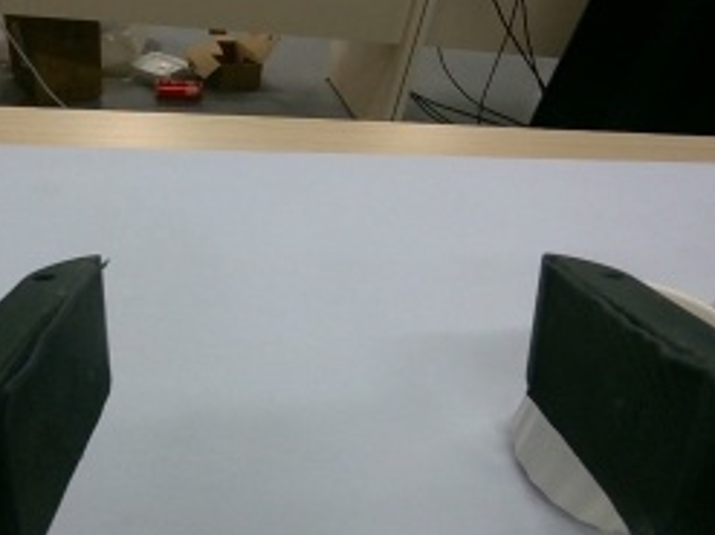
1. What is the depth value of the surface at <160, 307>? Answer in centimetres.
27.3 centimetres
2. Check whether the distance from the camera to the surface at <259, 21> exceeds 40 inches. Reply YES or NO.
YES
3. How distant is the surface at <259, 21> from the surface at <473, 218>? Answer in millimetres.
1355 millimetres
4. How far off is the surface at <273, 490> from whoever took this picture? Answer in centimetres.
21.8 centimetres
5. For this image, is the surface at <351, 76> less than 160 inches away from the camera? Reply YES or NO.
YES
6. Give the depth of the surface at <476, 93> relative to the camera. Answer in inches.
90.1 inches
